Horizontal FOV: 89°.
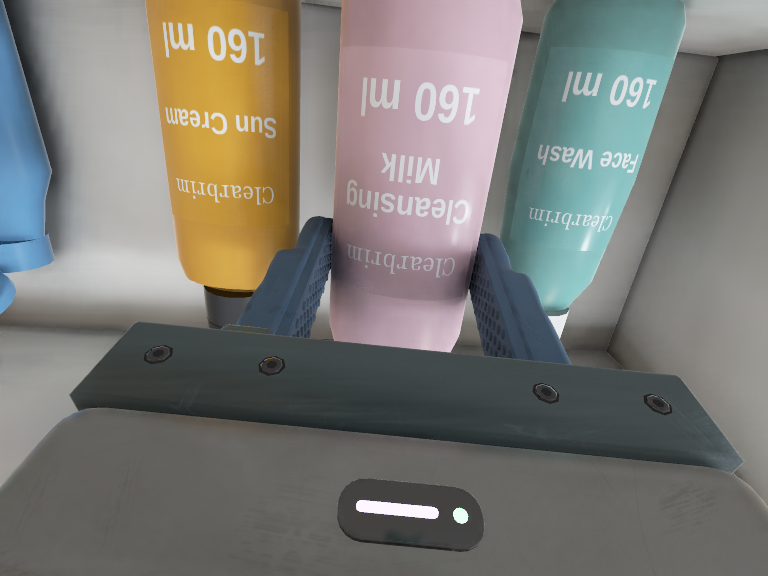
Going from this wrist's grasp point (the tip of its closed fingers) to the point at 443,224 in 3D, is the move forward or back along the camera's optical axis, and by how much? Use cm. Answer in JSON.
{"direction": "back", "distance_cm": 3.1}

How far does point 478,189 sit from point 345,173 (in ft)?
0.15

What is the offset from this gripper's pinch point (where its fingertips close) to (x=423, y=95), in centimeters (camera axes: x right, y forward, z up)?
(0.4, -4.8, 3.9)

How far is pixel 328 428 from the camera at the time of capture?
0.210 ft

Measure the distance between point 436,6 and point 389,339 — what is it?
0.11 m

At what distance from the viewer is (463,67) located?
0.368 feet

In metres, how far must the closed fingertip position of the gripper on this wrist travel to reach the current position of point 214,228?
0.08

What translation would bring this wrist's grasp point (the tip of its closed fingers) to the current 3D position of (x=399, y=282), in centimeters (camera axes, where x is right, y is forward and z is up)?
(-0.2, -2.3, -1.5)

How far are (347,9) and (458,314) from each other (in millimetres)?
108

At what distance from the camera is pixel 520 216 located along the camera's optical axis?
17.8 cm

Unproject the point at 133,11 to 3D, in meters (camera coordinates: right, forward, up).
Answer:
(-0.125, 0.196, 0.138)

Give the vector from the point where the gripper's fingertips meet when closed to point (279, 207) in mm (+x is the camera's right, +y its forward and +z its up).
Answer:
(-52, 3, 17)

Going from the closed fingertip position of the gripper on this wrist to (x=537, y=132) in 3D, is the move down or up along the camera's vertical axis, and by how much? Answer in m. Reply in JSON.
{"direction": "up", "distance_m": 0.048}

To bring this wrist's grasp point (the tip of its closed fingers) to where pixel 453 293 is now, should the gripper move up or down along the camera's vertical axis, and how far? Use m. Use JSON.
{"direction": "down", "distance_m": 0.019}

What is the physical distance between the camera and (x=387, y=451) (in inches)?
2.31

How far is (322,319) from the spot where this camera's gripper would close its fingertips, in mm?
130

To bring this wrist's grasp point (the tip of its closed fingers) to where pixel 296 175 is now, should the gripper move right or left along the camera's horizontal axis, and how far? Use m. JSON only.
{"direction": "left", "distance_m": 0.045}

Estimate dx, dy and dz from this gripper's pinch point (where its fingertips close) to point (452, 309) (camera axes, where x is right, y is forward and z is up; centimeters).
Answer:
(1.9, -1.4, -2.5)

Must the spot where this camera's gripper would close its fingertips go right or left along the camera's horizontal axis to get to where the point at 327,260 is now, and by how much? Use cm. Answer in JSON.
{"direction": "left", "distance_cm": 2.9}

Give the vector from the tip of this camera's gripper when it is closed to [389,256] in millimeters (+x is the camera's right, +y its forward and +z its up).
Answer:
(-5, -26, -6)
